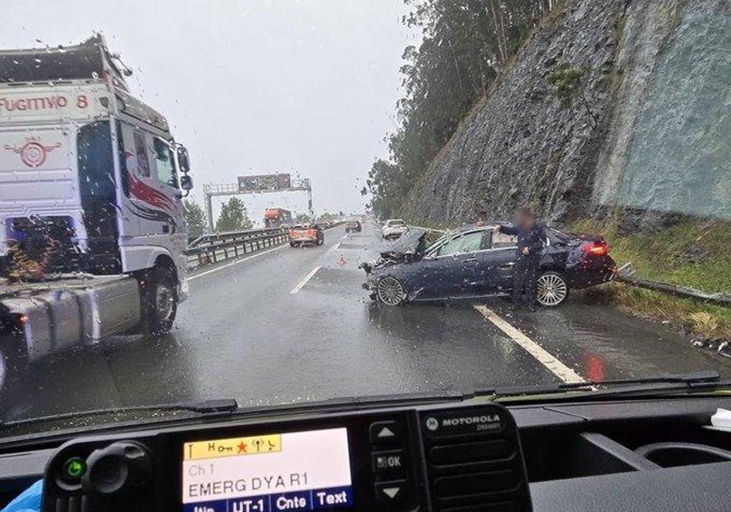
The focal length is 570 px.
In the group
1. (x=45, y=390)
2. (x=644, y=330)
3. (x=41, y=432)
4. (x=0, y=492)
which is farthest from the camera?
(x=644, y=330)

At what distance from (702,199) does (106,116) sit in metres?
11.7

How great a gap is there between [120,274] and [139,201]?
0.91 metres

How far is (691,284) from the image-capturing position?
9367 mm

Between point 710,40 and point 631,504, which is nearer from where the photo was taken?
point 631,504

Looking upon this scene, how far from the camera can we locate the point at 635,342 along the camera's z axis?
21.8 feet

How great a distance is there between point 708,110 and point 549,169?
582 cm

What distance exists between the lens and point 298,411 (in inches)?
91.4

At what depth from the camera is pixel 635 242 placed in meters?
12.5

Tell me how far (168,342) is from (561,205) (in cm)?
1155

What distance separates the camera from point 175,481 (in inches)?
48.1

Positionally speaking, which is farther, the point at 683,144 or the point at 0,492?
the point at 683,144

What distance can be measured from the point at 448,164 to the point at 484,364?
39.4m

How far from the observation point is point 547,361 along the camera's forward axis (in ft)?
19.0

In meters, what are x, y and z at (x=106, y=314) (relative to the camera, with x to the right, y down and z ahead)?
(-2.87, 0.65, 6.32)

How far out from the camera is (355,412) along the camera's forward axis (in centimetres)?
136

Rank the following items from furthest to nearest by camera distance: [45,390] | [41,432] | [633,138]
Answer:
[633,138], [45,390], [41,432]

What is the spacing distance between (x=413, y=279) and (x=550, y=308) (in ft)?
7.70

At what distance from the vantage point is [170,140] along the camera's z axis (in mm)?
7316

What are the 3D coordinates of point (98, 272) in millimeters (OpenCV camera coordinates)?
(-3076, 193, 6543)

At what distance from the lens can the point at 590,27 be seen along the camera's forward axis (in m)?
23.7

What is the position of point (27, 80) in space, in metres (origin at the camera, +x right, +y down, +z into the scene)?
(-3.39, -1.76, 5.70)

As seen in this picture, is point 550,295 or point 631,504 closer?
point 631,504
